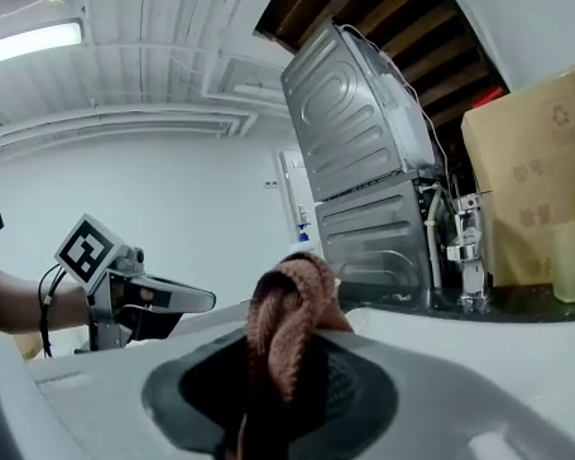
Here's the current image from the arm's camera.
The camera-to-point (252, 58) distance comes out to 1.41 m.
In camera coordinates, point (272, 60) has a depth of 1.47 m.
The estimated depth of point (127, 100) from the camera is 1.49 m.
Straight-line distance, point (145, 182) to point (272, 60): 1.84 m.
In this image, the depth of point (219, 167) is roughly 2.25 m.
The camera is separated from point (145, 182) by 1.77 m.
